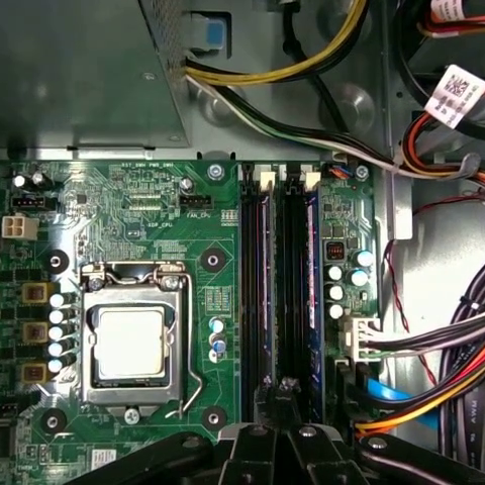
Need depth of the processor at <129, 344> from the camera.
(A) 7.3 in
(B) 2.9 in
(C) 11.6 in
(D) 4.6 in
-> A
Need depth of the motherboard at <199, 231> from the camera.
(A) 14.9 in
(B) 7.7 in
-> B
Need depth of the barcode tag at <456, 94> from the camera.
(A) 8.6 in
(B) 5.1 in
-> B
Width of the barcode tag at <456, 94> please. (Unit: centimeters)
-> 1.3 cm
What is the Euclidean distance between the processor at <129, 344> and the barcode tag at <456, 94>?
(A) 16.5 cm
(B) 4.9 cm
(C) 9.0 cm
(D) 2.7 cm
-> A
